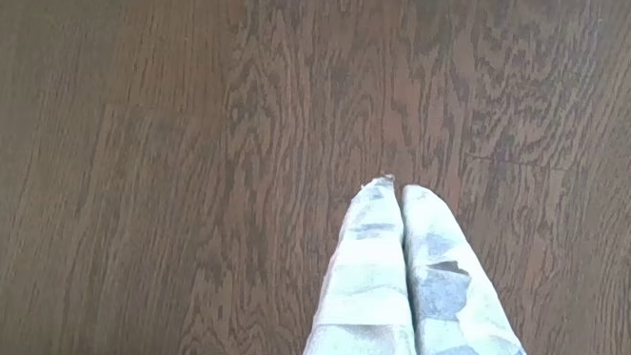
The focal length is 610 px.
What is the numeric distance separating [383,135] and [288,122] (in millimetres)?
100

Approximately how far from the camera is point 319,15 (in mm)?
680

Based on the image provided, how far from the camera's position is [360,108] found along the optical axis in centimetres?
65.6

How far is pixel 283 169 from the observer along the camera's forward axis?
645mm

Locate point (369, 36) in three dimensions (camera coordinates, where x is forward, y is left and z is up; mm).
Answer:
(673, -60, 149)

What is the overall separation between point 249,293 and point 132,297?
0.12 metres

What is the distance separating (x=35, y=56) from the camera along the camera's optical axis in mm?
681

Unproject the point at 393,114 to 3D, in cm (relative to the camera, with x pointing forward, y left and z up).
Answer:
(65.3, -8.4, 6.5)

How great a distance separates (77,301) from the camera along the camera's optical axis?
2.037ft

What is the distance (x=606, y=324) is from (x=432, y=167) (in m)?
0.24

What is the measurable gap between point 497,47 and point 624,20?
14.4 cm

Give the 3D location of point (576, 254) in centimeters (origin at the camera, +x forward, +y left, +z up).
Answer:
(61.8, -27.1, -8.0)

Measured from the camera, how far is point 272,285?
0.62 meters

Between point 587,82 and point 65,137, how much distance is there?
557 millimetres

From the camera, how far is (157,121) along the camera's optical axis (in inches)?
26.01

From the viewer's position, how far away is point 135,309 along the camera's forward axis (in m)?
0.62

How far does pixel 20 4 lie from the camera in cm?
69.5

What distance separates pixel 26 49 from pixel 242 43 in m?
0.23
